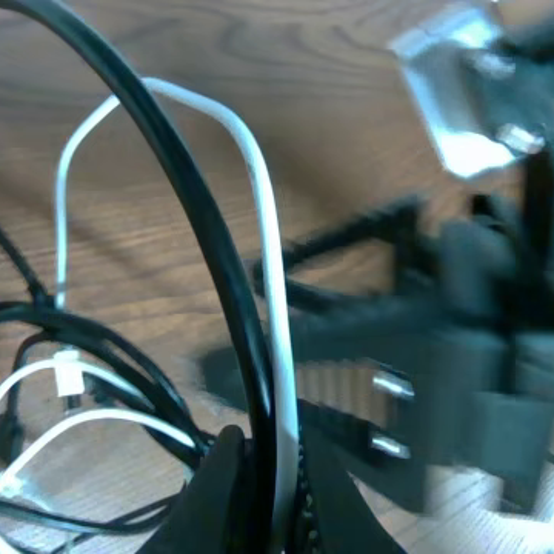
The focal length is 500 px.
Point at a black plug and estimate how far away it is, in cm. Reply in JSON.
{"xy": [8, 437], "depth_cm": 33.0}
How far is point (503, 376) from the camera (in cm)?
11.7
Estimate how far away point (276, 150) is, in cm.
50.5
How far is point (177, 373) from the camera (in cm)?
40.0
